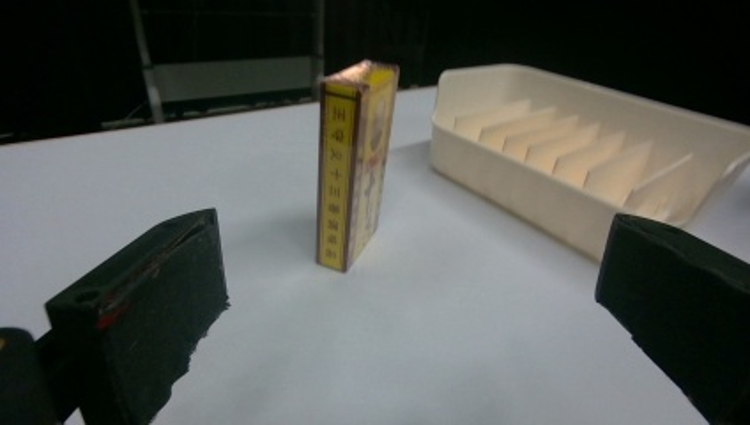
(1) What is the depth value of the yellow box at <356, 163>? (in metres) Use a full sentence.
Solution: The camera sees the yellow box at <356, 163> at a depth of 0.212 m.
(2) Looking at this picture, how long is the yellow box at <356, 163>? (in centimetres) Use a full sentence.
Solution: The object referred to as the yellow box at <356, 163> is roughly 12.9 cm long.
